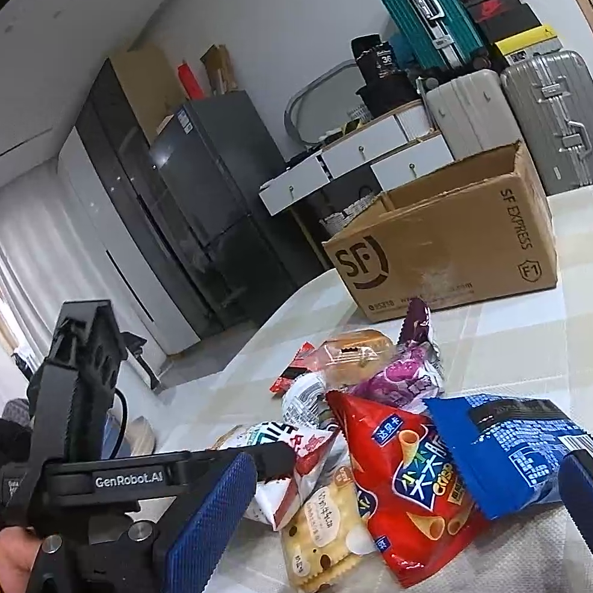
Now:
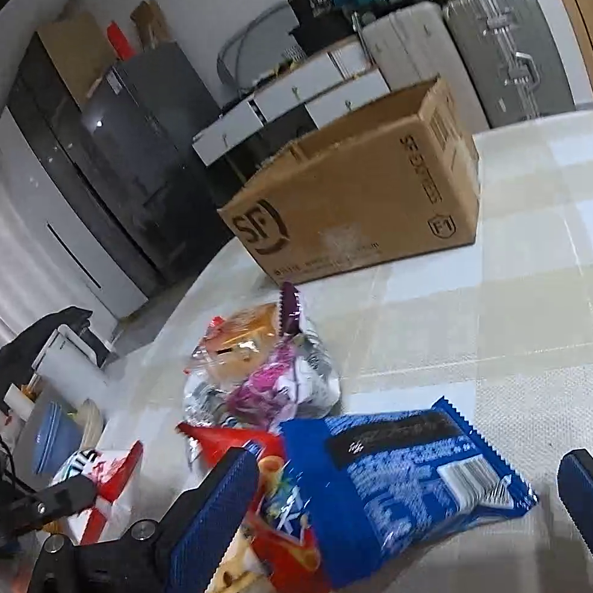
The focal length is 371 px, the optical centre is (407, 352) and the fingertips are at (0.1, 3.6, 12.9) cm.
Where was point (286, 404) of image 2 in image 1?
[423, 390]
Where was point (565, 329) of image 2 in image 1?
out of view
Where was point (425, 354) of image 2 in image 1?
[521, 372]
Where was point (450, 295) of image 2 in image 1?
[538, 328]
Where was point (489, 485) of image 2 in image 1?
out of view
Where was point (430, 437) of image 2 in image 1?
[548, 416]
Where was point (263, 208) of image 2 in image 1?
[369, 243]
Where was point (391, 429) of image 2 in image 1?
[519, 406]
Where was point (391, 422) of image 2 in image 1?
[518, 402]
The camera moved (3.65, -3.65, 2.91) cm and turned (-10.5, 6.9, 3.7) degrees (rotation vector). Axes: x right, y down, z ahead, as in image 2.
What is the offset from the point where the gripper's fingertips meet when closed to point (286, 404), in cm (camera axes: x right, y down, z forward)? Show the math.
Match in image 1: (423, 390)
Lens distortion: small
Corrected for the turn = (423, 390) rotated by (10.5, -6.9, -3.7) degrees = (378, 322)
Shift in x = 378 - 286 = 92 px
Pixels from centre = 378 - 407 = -29 px
Depth = (focal length * move right - pixels from centre * move ahead) / shift = (371 * 3.65 - (-29) * 2.91) / 92 = (1354.15 - (-84.39)) / 92 = 1438.54 / 92 = 15.6 cm
Right of the camera ≈ -5.3 cm
Down from the camera ≈ 2.3 cm
Offset = (right, down, depth) - fingertips = (-5.3, 2.3, 15.6) - (0.1, 3.6, 12.9) = (-5.4, -1.3, 2.7) cm
Would the fingertips close on that exact spot? no
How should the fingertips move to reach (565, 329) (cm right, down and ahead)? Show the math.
Match in image 1: out of view, so can't triangulate
Depth by eye ≈ 18.2 cm
Right of the camera ≈ 8.3 cm
Down from the camera ≈ -1.2 cm
Offset = (right, down, depth) - fingertips = (8.3, -1.2, 18.2) - (0.1, 3.6, 12.9) = (8.2, -4.8, 5.3) cm
Would the fingertips close on that exact spot? no
